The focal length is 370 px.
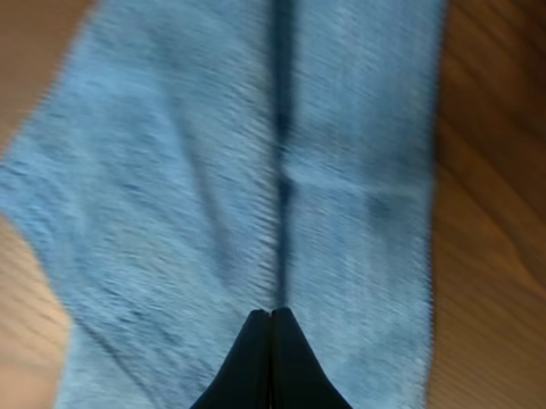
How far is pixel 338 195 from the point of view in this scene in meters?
0.163

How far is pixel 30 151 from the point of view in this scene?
163mm

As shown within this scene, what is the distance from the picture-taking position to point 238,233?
0.168 m

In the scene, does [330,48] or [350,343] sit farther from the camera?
[350,343]

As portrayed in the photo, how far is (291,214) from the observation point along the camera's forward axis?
0.542 ft

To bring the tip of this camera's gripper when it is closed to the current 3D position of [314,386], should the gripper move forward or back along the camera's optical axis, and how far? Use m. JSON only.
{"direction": "back", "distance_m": 0.034}

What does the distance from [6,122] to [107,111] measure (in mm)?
48

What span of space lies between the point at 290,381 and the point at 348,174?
0.365 ft

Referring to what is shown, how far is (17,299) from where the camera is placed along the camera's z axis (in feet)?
0.602

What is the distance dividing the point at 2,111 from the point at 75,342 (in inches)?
4.57

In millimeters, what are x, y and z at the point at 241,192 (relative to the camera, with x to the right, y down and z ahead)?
(-14, -5, 163)

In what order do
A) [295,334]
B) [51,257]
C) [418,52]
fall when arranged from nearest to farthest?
1. [295,334]
2. [418,52]
3. [51,257]

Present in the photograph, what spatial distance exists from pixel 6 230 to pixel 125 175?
0.225ft

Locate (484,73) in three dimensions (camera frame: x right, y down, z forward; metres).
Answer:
(0.085, -0.053, 0.150)

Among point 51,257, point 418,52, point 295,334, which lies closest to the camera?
point 295,334

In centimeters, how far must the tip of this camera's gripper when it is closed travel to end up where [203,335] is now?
9.6

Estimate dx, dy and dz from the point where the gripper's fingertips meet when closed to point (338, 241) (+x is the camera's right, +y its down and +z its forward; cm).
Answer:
(3.2, -1.8, 7.3)

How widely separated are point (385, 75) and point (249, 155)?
6.4cm

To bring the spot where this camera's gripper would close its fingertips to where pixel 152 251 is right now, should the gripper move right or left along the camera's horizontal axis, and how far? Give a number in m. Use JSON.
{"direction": "left", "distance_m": 0.054}

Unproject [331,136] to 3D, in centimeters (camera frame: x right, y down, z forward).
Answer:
(2.5, -2.9, 15.7)

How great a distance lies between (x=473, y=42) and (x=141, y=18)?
133mm

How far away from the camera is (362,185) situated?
0.161 m

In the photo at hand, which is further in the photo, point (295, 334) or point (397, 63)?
point (397, 63)

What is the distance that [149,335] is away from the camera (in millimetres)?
183

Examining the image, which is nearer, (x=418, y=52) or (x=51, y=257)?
(x=418, y=52)

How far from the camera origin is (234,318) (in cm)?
17.7

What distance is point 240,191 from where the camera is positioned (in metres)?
0.163
